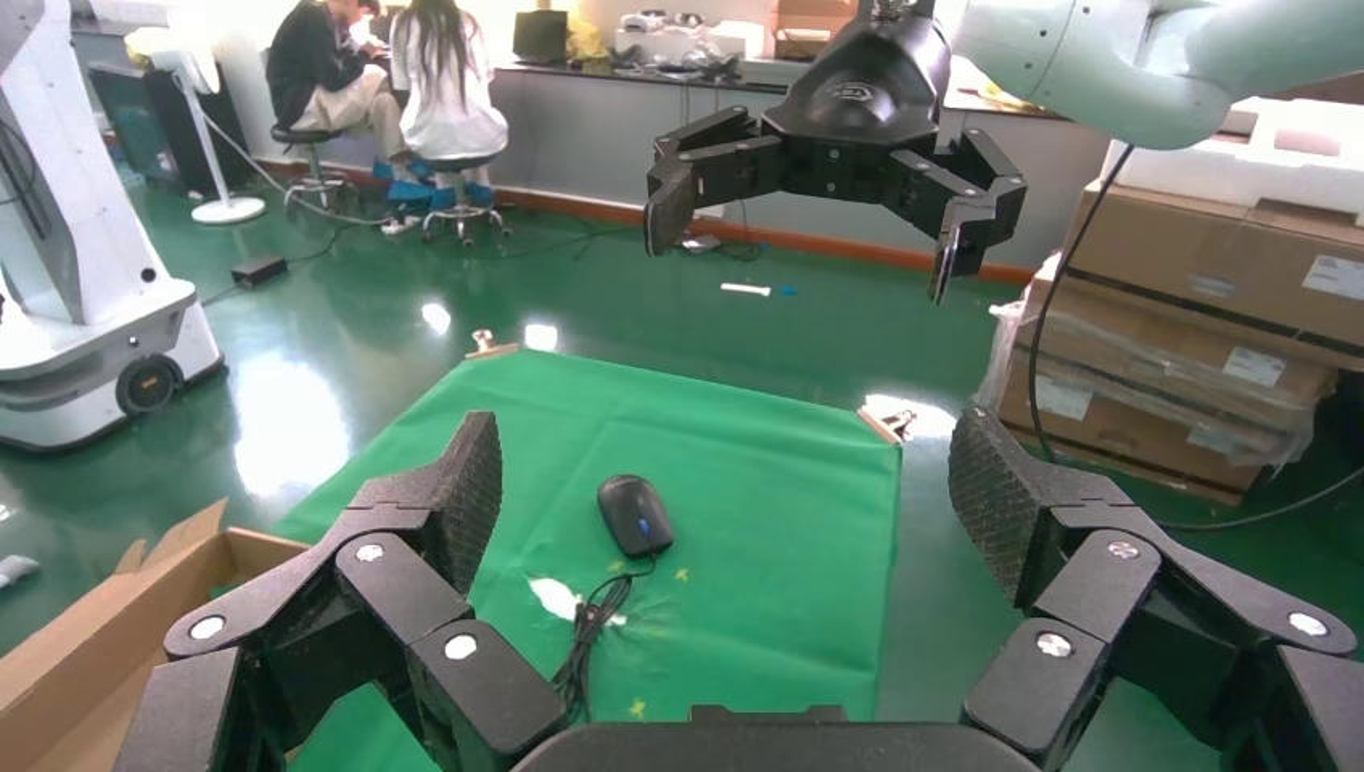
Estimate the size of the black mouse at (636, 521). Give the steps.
Actual size ≈ 8.4 cm
Endpoints: (619, 475), (650, 556)
Size in pixels = sqrt((650 - 619)^2 + (556 - 475)^2) = 87 px
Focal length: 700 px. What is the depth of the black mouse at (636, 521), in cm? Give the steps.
Depth = focal length * actual size / size in pixels = 700 * 8.4 / 87 = 67.6 cm
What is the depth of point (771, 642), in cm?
60.1
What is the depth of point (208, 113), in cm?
350.6
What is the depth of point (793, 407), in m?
0.883
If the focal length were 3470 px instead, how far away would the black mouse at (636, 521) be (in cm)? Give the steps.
Depth = focal length * actual size / size in pixels = 3470 * 8.4 / 87 = 335.0 cm
